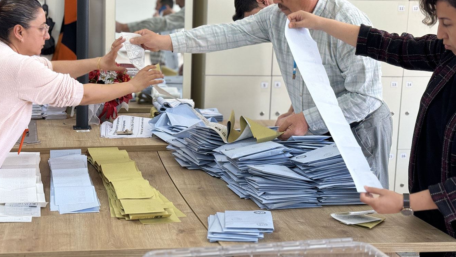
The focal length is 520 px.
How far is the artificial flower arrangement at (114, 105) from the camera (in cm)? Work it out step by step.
Opposite edges: (110, 71), (110, 121)
True size ~ 29.0 cm
Size in pixels = 121 - 71 = 50 px
Distance from the camera = focal length * true size / size in pixels = 520 * 29.0 / 50 = 301.6 cm
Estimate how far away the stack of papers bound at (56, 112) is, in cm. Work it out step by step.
Opposite edges: (43, 112), (66, 112)
True size ~ 14.0 cm
Size in pixels = 66 - 43 = 23 px
Distance from the camera = focal length * true size / size in pixels = 520 * 14.0 / 23 = 316.5 cm
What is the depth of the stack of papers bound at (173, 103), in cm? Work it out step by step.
Opposite edges: (153, 105), (192, 99)
True size ~ 22.8 cm
Size in pixels = sqrt((192 - 153)**2 + (105 - 99)**2) = 39 px
Distance from the camera = focal length * true size / size in pixels = 520 * 22.8 / 39 = 304.0 cm
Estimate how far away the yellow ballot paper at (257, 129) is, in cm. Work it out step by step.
Opposite edges: (230, 113), (280, 135)
True size ~ 21.2 cm
Size in pixels = sqrt((280 - 230)**2 + (135 - 113)**2) = 55 px
Distance from the camera = focal length * true size / size in pixels = 520 * 21.2 / 55 = 200.4 cm
